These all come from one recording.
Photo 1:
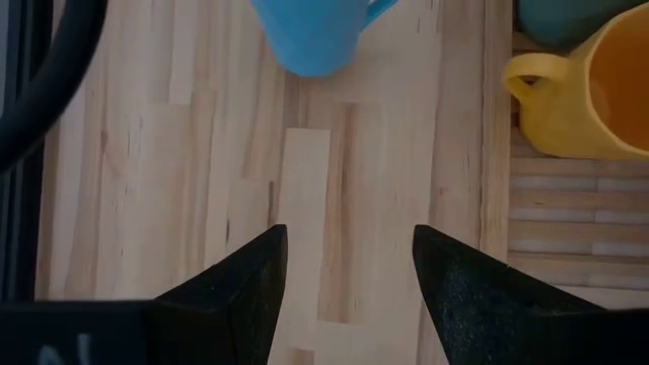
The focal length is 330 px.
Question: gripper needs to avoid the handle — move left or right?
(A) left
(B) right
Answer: A

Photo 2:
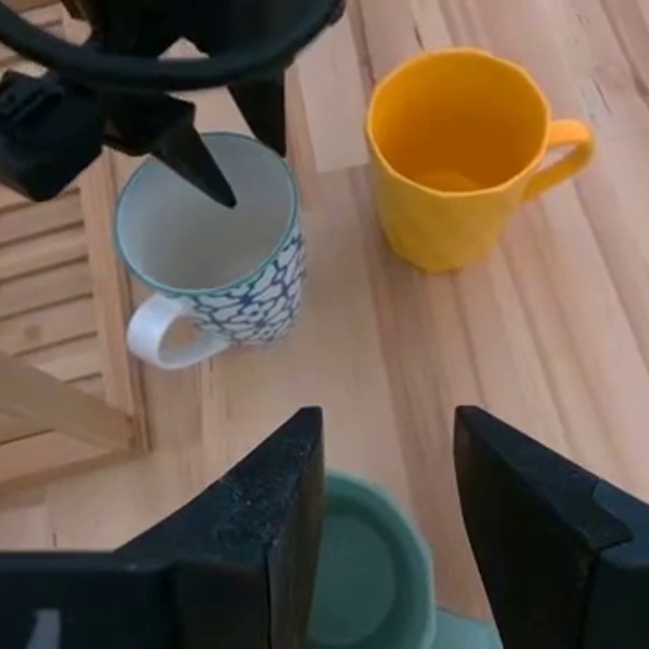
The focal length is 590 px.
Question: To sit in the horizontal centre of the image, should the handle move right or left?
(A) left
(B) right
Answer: B

